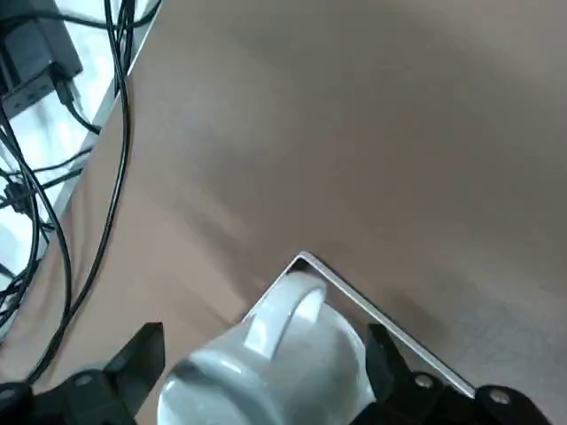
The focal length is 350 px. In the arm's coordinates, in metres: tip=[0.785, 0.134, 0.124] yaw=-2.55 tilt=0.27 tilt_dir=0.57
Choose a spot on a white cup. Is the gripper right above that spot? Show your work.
White cup: at (283, 385)
Going straight down, the gripper lands at: (266, 328)
Offset right in the image ≈ 0.012 m
Offset up in the image ≈ -0.016 m
Image right, in the arm's axes = (cos(yaw), sin(yaw)) = (cos(-2.55), sin(-2.55)) = (-0.830, -0.558)
Image up, in the arm's axes = (-sin(yaw), cos(yaw)) = (0.558, -0.830)
Move = offset right × image right + offset up × image up = 0.012 × (-0.830, -0.558) + (-0.016) × (0.558, -0.830) = (-0.019, 0.007) m
Goal = tip + move = (0.785, 0.134) + (-0.019, 0.007) = (0.766, 0.141) m
Length of the move = √((-0.019)² + 0.007²) = 0.02025 m
Lined up (within 0.02 m)? 0.02025 ≥ 0.02, so no
